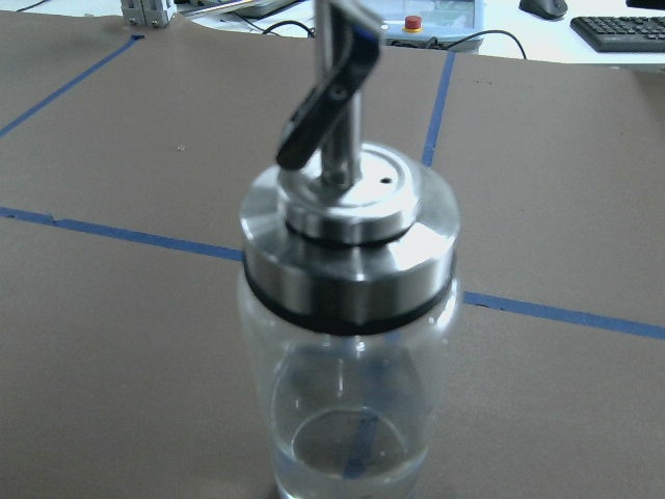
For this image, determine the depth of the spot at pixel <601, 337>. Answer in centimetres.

28.6 cm.

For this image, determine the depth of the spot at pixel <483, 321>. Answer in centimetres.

29.4 cm.

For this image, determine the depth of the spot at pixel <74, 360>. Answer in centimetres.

27.2 cm.

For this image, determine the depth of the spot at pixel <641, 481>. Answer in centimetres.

22.5 cm.

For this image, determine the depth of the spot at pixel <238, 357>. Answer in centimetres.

27.5 cm.

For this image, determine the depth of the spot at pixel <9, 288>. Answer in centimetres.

31.2 cm.

